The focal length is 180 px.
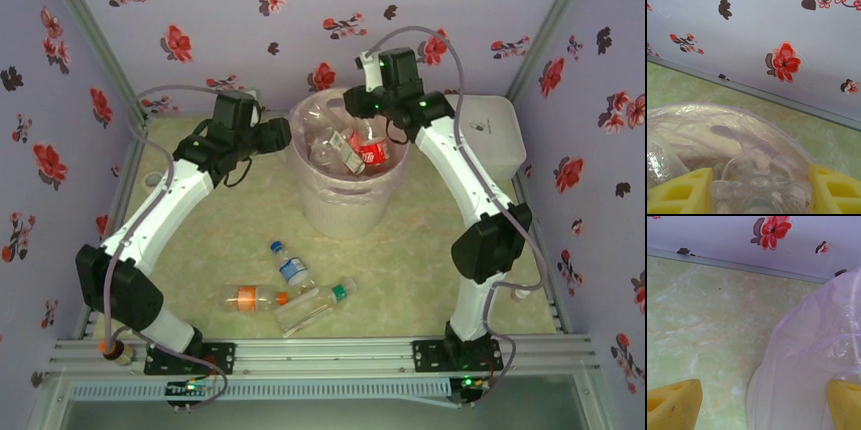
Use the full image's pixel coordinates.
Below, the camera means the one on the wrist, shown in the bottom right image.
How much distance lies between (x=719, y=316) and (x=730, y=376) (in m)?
0.136

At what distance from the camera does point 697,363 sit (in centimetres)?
35.2

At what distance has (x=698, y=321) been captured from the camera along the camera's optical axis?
0.388 metres

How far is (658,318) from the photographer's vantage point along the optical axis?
0.364 metres

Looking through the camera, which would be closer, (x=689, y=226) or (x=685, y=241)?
(x=689, y=226)

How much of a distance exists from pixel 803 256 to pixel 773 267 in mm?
92

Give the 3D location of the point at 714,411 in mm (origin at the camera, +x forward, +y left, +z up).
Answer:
(327, 72, -164)

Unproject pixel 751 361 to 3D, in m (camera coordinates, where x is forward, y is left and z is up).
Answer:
(0.386, 0.006, -0.084)

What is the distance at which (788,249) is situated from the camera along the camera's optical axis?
47.2 cm

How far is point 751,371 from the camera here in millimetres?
377

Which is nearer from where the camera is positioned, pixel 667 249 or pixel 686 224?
pixel 686 224

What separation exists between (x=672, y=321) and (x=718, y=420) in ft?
0.711

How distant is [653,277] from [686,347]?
0.179 meters

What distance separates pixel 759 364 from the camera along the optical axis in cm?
38.8

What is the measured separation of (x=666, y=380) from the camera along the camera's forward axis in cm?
32.5

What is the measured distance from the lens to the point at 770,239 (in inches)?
17.30

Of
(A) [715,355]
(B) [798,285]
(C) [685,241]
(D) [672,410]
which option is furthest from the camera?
(B) [798,285]
